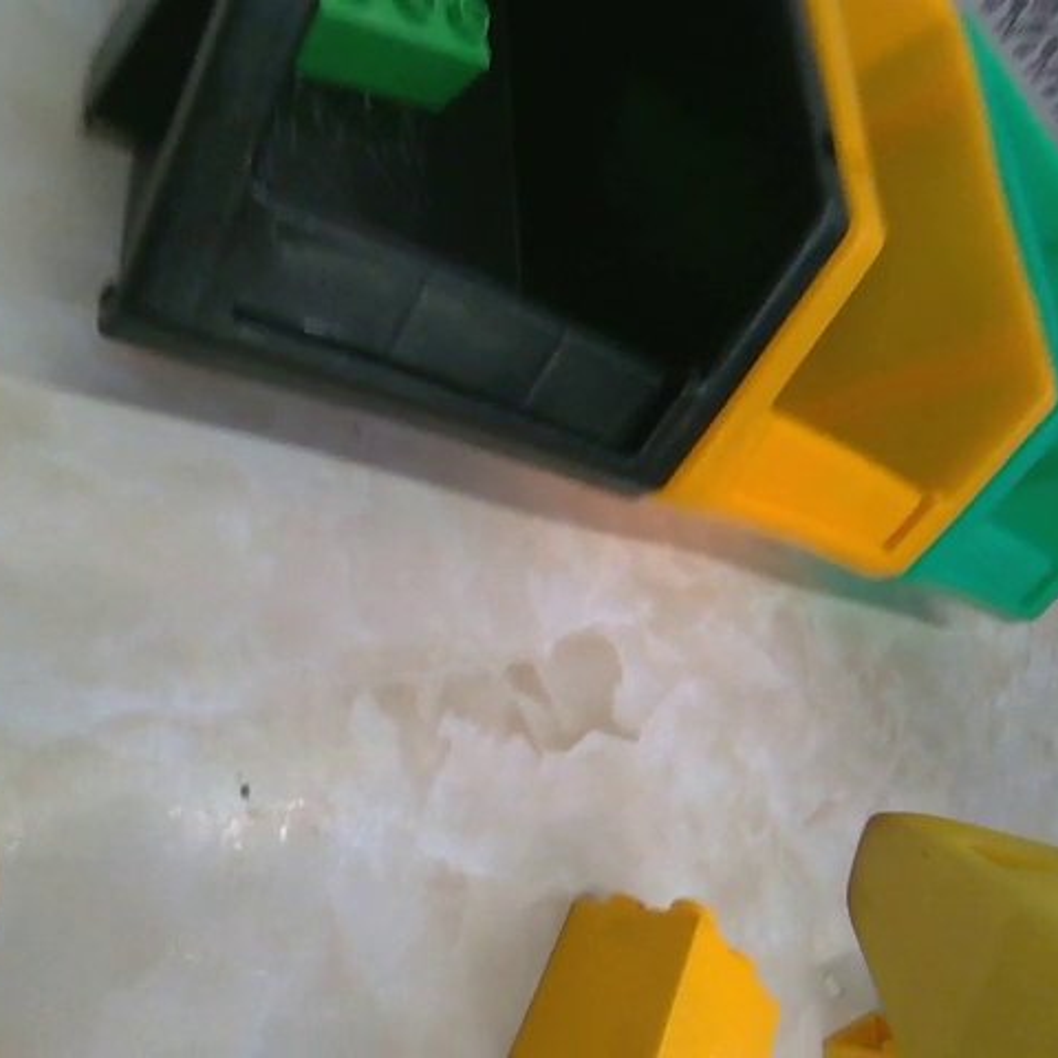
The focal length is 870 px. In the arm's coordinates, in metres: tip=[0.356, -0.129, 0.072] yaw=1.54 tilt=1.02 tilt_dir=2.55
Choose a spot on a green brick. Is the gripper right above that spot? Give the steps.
Green brick: at (395, 40)
Going straight down, the gripper lands at: (177, 851)
Error right in the image ≈ 0.018 m
Error up in the image ≈ 0.163 m
Image right, in the arm's axes = (cos(yaw), sin(yaw)) = (cos(1.54), sin(1.54)) = (0.031, 1.000)
Image up, in the arm's axes = (-sin(yaw), cos(yaw)) = (-1.000, 0.031)
Move = error right × image right + error up × image up = 0.018 × (0.031, 1.000) + 0.163 × (-1.000, 0.031) = (-0.162, 0.023) m
Goal = tip + move = (0.356, -0.129) + (-0.162, 0.023) = (0.194, -0.106) m
Length of the move = √((-0.162)² + 0.023²) = 0.164 m
Lined up (within 0.02 m)? 0.164 ≥ 0.02, so no
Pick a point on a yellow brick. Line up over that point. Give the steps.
Yellow brick: at (638, 992)
Going straight down, the gripper lands at: (177, 851)
Error right in the image ≈ 0.082 m
Error up in the image ≈ -0.023 m
Image right, in the arm's axes = (cos(yaw), sin(yaw)) = (cos(1.54), sin(1.54)) = (0.031, 1.000)
Image up, in the arm's axes = (-sin(yaw), cos(yaw)) = (-1.000, 0.031)
Move = error right × image right + error up × image up = 0.082 × (0.031, 1.000) + (-0.023) × (-1.000, 0.031) = (0.026, 0.081) m
Goal = tip + move = (0.356, -0.129) + (0.026, 0.081) = (0.382, -0.048) m
Length of the move = √(0.026² + 0.081²) = 0.085 m
Lined up to begin with (within 0.02 m)? 0.085 ≥ 0.02, so no
